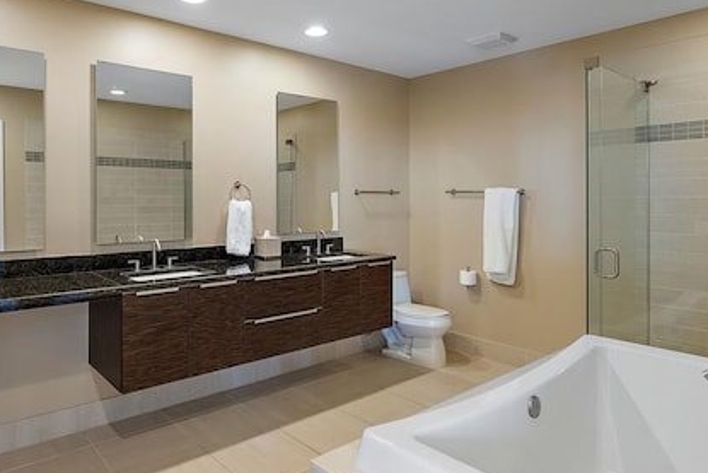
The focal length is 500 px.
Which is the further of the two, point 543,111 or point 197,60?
point 543,111

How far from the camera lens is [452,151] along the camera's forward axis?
4.40 metres

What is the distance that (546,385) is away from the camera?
7.20 feet

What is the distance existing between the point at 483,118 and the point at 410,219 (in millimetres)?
1119

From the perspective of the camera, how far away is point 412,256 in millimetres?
4746

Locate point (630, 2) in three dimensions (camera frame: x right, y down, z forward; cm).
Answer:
(160, -138, 302)

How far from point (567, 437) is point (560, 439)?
2.2 inches

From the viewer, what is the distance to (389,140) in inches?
178

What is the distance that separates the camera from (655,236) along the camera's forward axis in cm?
298

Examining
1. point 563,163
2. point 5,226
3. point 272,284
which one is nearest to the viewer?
point 5,226

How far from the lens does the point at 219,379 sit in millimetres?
3325

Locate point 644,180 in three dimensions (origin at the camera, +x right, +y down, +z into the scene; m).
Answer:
(1.62, -0.34, 3.04)

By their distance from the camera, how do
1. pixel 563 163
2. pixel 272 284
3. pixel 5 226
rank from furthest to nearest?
pixel 563 163, pixel 272 284, pixel 5 226

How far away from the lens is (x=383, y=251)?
450 cm

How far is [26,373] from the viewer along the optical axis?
249cm

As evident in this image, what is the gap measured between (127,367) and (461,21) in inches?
112

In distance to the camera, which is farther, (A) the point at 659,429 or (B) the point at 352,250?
(B) the point at 352,250

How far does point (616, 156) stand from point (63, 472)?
338 centimetres

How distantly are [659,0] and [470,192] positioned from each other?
71.3 inches

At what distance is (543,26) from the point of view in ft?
11.1

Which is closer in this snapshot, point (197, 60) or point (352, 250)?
point (197, 60)

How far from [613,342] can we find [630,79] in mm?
1544

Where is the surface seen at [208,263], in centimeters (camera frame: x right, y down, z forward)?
(-95, 17, 317)
